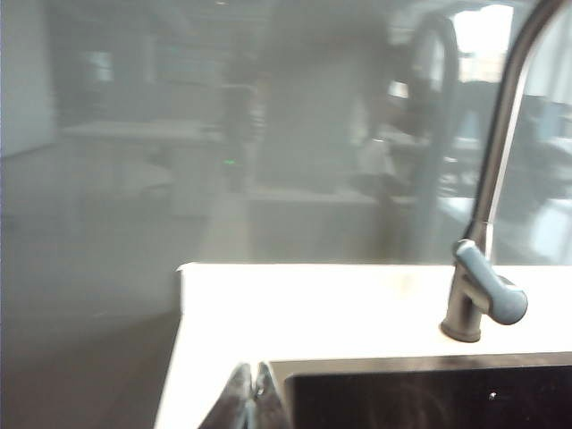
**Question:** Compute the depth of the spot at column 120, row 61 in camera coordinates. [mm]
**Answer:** 421 mm

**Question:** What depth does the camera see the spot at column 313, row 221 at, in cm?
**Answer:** 51.0 cm

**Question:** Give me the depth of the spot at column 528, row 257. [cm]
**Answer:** 58.4 cm

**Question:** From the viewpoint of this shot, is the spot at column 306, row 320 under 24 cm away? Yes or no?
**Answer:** no

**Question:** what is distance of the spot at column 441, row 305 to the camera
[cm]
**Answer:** 53.4 cm

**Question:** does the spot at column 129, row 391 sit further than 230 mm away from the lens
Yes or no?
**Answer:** yes

